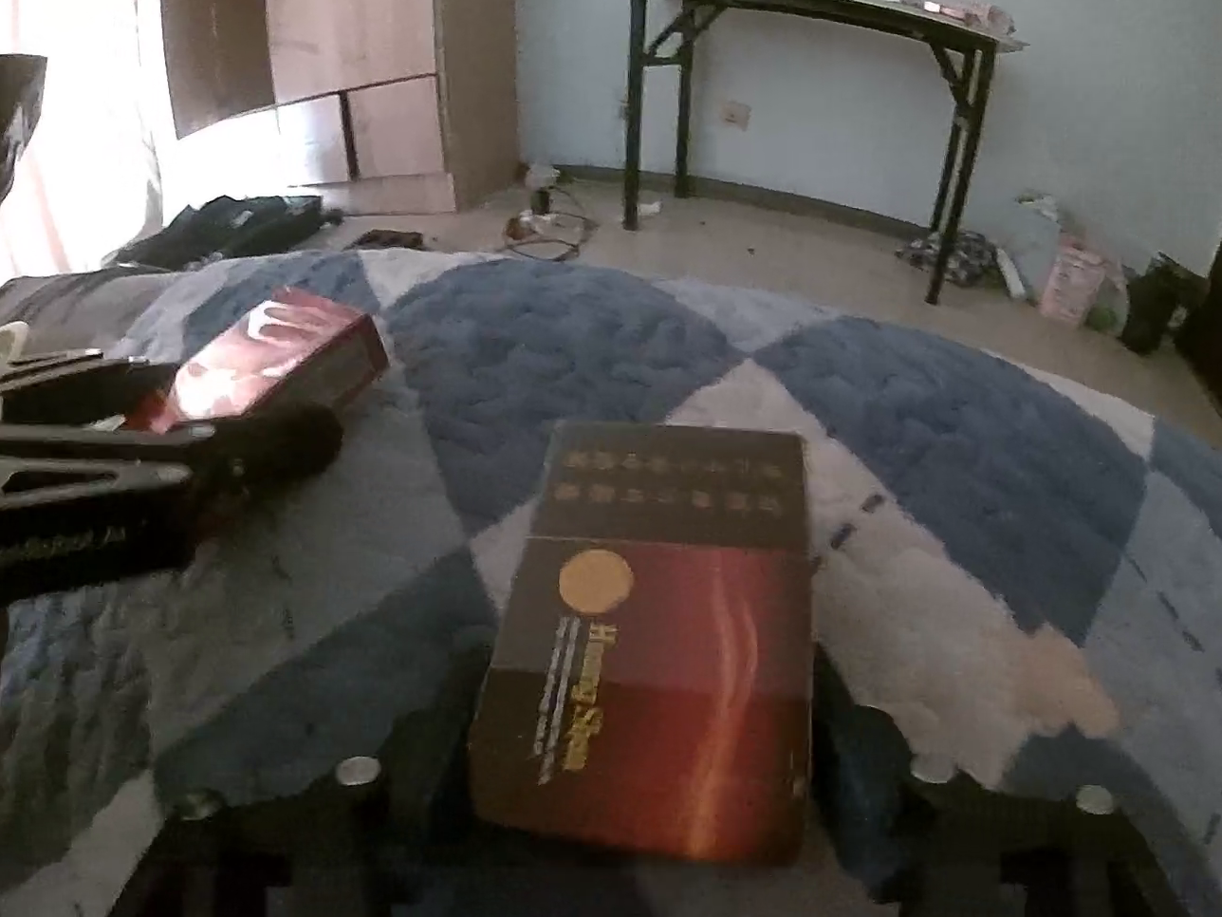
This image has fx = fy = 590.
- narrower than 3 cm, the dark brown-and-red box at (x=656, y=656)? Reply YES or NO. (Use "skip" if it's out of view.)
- NO
